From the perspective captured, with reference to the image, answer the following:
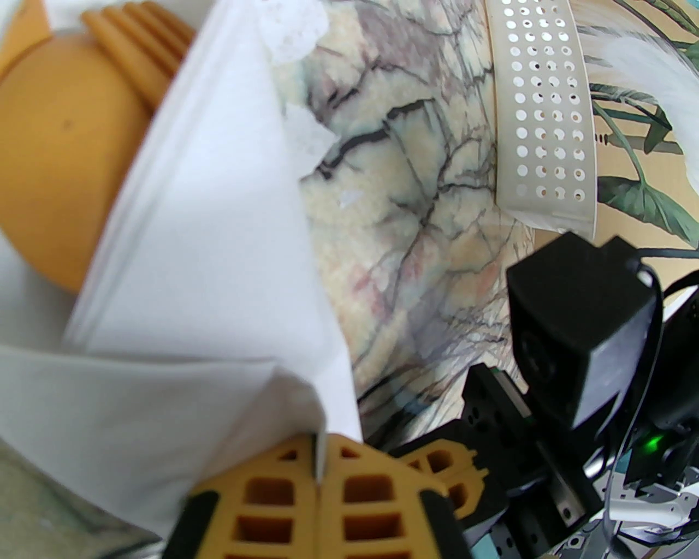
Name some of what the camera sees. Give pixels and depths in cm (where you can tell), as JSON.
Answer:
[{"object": "paper napkin", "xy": [207, 229]}, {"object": "utensils", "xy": [59, 164], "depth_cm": 4.4}]

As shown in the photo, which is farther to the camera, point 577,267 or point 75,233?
point 577,267

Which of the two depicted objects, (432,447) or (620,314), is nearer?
(620,314)

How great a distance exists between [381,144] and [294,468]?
0.345 feet

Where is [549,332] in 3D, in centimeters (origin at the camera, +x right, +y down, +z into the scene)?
(5.7, 1.6, 7.5)

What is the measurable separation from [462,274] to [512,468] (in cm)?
12.4

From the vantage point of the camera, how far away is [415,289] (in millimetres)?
158

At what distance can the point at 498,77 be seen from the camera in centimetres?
23.4

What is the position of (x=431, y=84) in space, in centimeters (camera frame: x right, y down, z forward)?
(5.4, -8.7, 15.0)

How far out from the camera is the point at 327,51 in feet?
0.312

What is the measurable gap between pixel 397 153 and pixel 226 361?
0.100 m

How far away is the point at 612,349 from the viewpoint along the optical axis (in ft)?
0.209

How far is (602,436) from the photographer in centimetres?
9.4

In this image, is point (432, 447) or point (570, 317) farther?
point (432, 447)

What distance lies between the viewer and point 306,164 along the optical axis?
96mm

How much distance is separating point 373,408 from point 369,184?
9.1 cm

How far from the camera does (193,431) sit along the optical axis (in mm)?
61

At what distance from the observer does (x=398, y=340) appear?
0.152 metres
